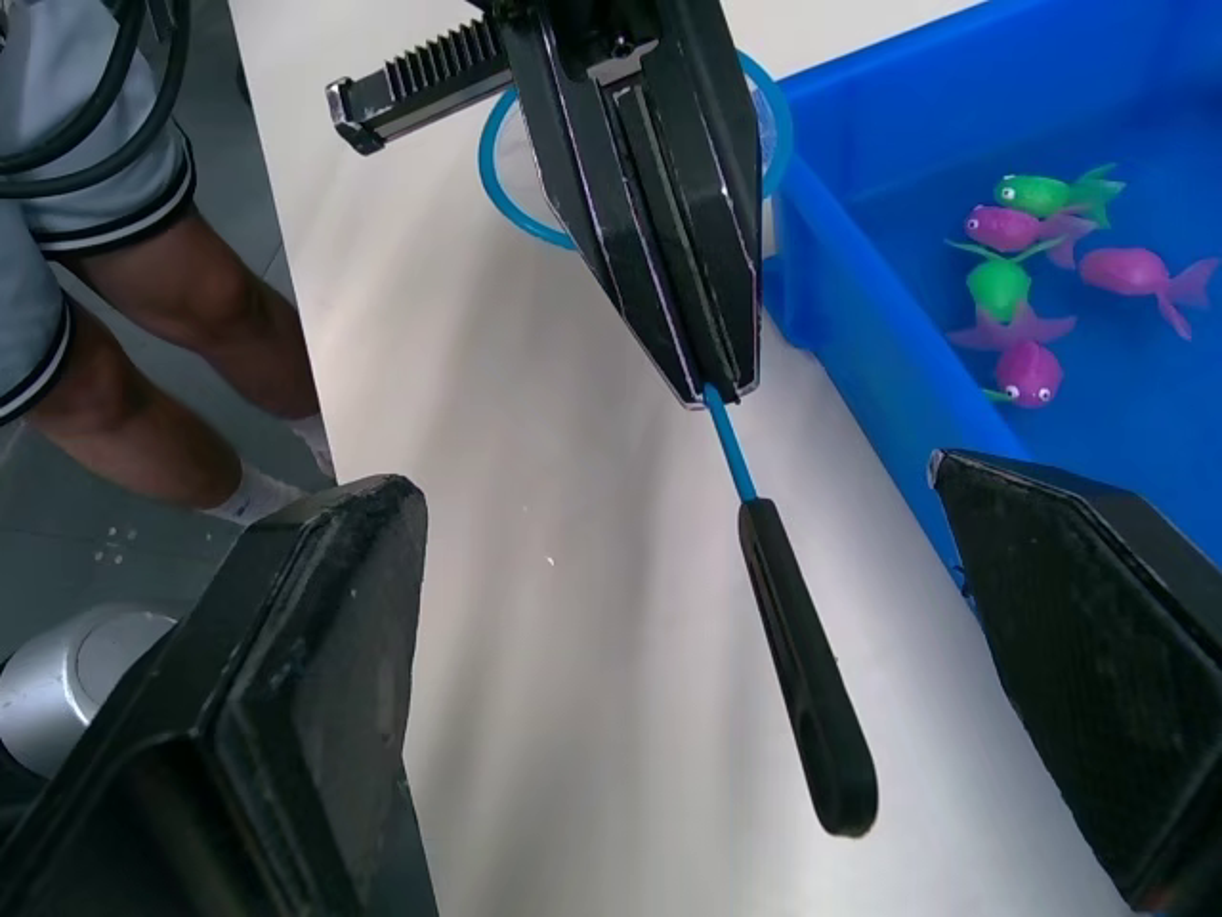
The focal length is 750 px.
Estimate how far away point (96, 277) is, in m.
0.623
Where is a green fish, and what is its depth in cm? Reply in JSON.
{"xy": [1037, 195], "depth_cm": 23.4}
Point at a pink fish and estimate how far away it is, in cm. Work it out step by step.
Position in the image: (1007, 230)
Opposite edges: (968, 216), (1076, 243)
Apparent size = sqrt((1076 - 968)^2 + (243 - 216)^2) = 111 px
Actual size: about 3.5 cm
Distance = focal length * actual size / apparent size = 750 * 3.5 / 111 = 23.6 cm
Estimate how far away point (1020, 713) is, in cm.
8.0
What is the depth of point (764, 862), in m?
0.199
